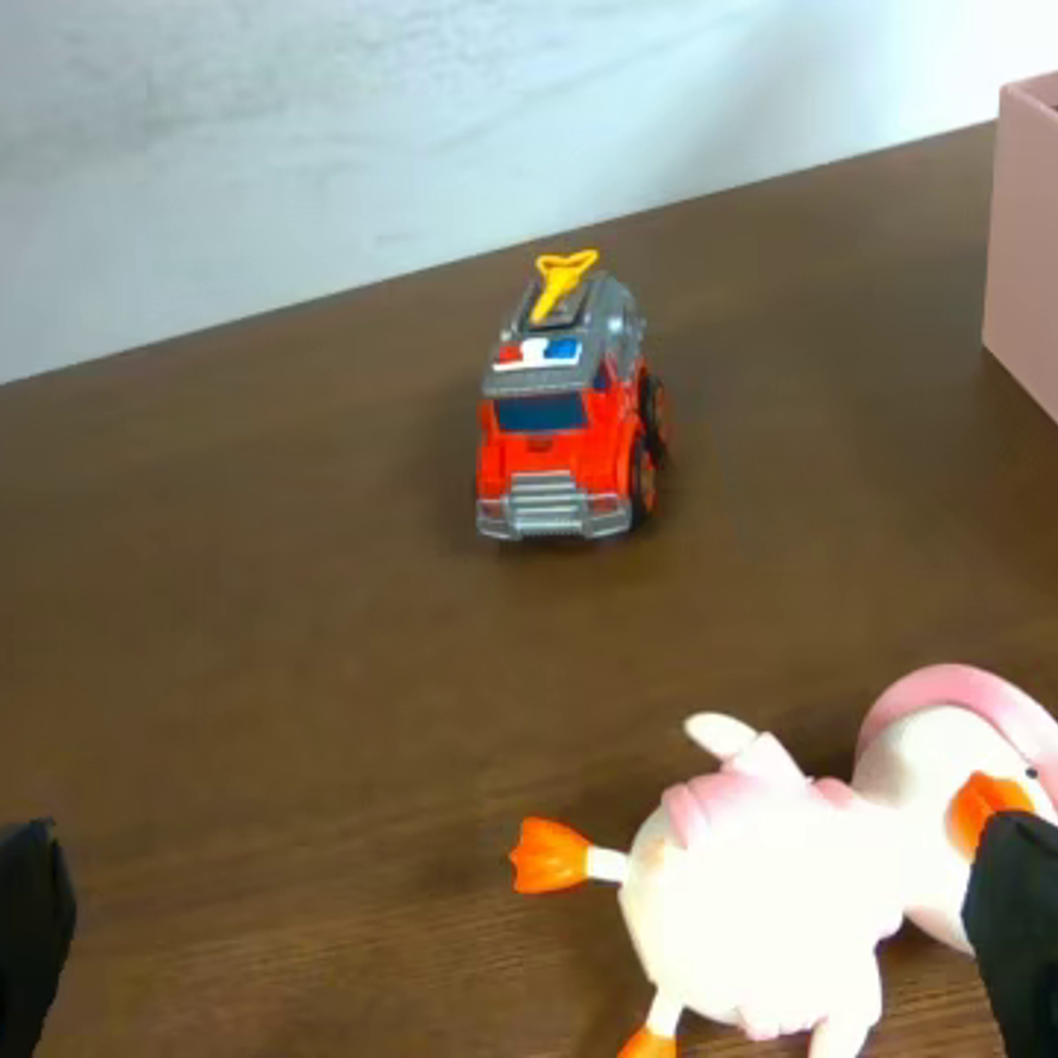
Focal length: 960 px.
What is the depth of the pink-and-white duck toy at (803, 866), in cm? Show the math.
Actual span ~ 10.2 cm
Edge pixels: (643, 968), (1045, 712)
Apparent span = sqrt((1045 - 643)**2 + (968 - 712)**2) = 477 px
Distance from the camera = focal length * actual span / apparent span = 960 * 10.2 / 477 = 20.5 cm
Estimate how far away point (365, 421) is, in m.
0.47
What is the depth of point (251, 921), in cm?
26.4
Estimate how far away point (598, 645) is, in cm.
31.4
